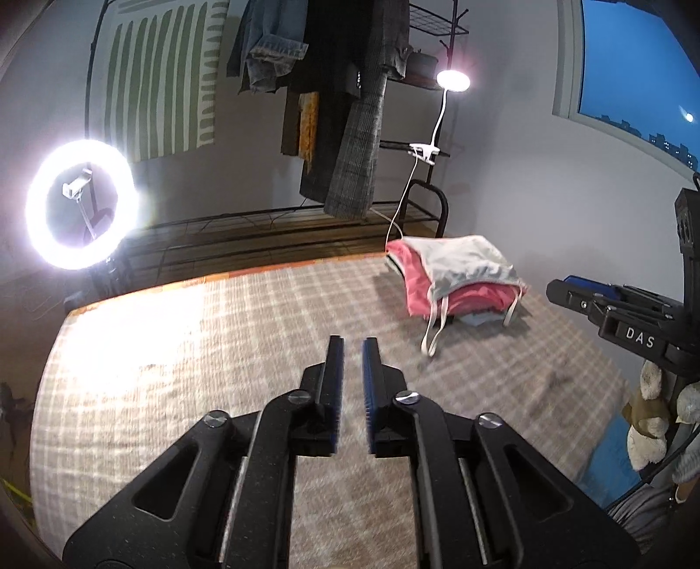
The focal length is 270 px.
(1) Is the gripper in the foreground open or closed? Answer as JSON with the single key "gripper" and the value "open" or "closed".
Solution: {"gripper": "open"}
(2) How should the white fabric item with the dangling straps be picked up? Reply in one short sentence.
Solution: Pinch a fold of the fabric and lift slowly so the loose straps don't snag.
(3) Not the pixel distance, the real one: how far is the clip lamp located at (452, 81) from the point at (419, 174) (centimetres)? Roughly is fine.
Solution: 113 centimetres
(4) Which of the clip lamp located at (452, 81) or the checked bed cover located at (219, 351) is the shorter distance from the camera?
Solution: The checked bed cover
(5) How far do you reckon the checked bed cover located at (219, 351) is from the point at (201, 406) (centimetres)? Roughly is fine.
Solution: 10 centimetres
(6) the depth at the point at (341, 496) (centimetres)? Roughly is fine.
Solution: 22 centimetres
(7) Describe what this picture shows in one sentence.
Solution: A black two-fingered gripper points at a surface covered in checked fabric with a small pile of cloth on it, in a room with lit lamps, clothes hanging on a rack and a window at the right.
